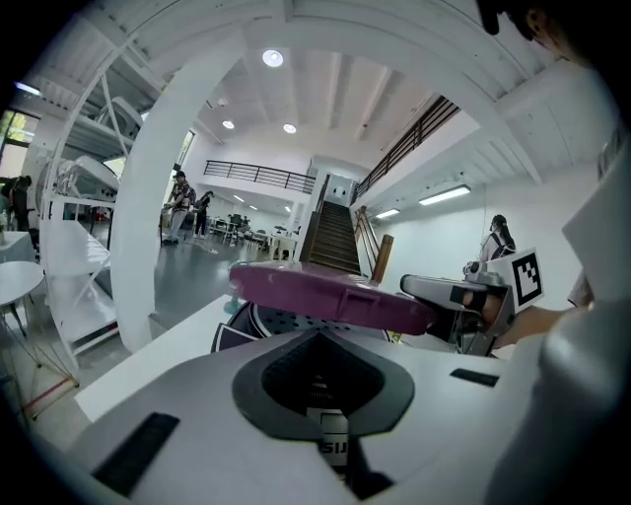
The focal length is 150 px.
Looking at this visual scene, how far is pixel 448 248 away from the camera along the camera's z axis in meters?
2.38

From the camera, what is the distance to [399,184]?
2.63m

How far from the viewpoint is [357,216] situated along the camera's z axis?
4868mm

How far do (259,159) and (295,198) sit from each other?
2681 mm

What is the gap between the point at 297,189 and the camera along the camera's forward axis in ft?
20.33

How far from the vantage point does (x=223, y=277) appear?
7.008ft

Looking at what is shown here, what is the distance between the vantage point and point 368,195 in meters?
4.25

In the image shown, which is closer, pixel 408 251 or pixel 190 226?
pixel 408 251

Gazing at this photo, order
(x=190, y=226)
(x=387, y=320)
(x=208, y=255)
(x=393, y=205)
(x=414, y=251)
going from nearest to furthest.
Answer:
(x=387, y=320)
(x=208, y=255)
(x=414, y=251)
(x=393, y=205)
(x=190, y=226)

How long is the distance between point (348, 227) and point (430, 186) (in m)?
2.70

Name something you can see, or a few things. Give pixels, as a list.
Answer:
- purple lid [325,296]
- perforated inner plate [287,321]

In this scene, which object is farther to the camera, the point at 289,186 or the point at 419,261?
the point at 289,186

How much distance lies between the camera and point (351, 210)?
5892 millimetres

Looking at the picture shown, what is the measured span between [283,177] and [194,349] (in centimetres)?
705.9

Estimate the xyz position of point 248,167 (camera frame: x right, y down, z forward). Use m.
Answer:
(-3.041, -4.040, 5.950)

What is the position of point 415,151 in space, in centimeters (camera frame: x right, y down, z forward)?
(173.8, -179.7, 198.6)

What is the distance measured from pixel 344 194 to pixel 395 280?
5039 millimetres

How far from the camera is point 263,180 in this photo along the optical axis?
609.7 cm
